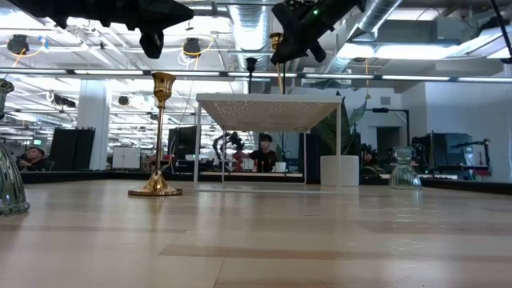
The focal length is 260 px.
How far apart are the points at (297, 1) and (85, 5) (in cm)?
38.8
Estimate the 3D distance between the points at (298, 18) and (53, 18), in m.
0.433
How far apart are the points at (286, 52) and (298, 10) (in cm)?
8.6
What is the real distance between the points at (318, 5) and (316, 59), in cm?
12.1
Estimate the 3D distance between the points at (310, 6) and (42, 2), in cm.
46.8
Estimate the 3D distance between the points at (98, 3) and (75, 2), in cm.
3.4
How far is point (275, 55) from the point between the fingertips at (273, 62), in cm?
1.8
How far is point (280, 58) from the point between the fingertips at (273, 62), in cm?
2.7
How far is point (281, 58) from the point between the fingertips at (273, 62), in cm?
2.7
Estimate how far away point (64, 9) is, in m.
0.401
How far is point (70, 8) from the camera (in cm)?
40.0
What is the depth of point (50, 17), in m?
0.395
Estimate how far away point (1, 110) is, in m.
0.404
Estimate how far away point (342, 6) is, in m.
0.512
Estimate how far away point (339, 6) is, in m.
0.512
